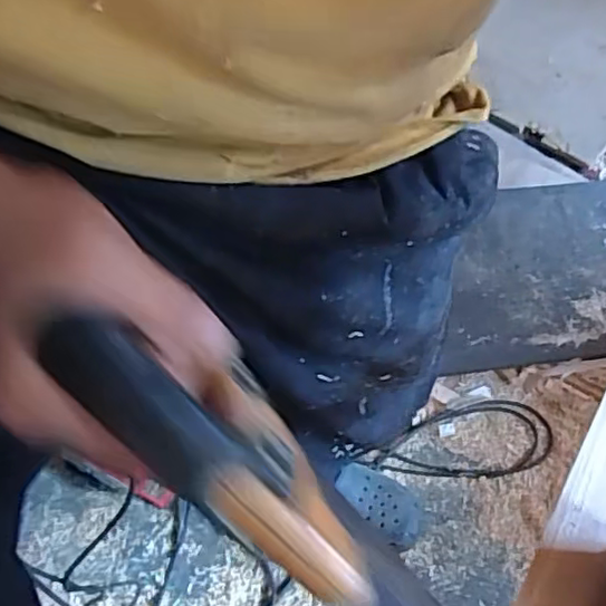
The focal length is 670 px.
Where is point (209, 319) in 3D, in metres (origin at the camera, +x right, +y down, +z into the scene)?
(-0.032, 0.010, 0.257)

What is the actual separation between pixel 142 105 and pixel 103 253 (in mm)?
83

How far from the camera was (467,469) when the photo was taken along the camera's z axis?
1.18 metres

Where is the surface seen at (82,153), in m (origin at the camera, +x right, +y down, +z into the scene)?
(-0.088, -0.055, 0.322)

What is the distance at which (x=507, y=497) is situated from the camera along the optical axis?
1131mm

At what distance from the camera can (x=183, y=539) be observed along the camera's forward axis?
1.16 m

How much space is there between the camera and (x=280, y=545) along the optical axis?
22.5 centimetres

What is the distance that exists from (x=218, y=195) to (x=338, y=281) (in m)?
0.14

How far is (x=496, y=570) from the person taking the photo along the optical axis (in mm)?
1045

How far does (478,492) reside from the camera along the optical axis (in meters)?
1.14

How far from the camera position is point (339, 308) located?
48.2 cm

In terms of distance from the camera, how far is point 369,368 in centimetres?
56.5

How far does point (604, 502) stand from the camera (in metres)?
0.37

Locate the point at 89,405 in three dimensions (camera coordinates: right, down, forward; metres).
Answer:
(-0.066, 0.036, 0.224)
